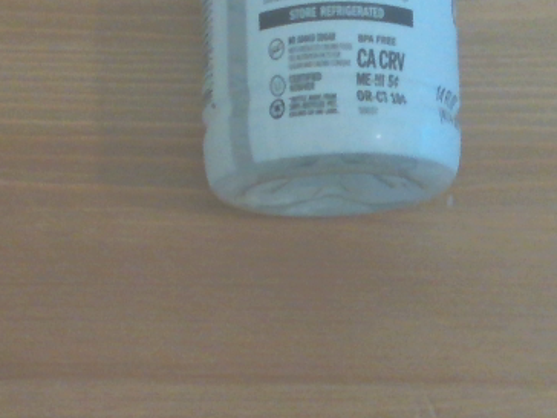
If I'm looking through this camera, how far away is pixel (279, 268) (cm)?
I'd say 25.9 centimetres.

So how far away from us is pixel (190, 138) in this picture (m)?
It's 0.267 metres away.

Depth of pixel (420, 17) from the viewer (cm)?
Looks like 23.3 centimetres.

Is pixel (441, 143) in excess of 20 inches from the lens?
no

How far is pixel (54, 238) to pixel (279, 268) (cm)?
6.4 centimetres or so.

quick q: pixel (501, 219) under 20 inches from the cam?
yes

